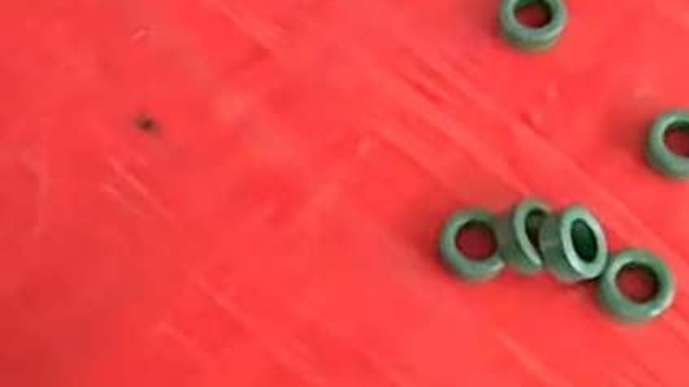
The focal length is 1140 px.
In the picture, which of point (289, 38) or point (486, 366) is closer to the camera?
point (486, 366)

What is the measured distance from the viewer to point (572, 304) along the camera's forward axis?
1.582 feet

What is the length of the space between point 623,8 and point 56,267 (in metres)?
0.288

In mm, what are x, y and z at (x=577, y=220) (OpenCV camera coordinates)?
(96, 11, 474)

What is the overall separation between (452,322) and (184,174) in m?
0.135

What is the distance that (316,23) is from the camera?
54.4 centimetres

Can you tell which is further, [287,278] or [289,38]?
[289,38]

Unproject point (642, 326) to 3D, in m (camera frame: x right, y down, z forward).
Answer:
(0.124, 0.055, 0.478)

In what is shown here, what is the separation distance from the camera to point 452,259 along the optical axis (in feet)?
1.592

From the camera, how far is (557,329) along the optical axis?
47.9 centimetres

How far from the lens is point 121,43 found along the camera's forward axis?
0.534 m

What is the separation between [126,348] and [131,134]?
0.332 ft

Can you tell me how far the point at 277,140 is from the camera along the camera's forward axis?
0.518m

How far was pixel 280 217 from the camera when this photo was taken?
0.502 meters

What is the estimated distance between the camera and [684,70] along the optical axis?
0.536 metres

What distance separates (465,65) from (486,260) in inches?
4.01

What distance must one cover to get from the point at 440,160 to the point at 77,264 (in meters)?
0.166

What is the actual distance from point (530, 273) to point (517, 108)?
0.270ft

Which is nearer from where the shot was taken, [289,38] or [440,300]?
[440,300]

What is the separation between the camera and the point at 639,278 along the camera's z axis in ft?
1.577

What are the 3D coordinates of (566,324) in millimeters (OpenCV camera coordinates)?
(93, 55, 479)
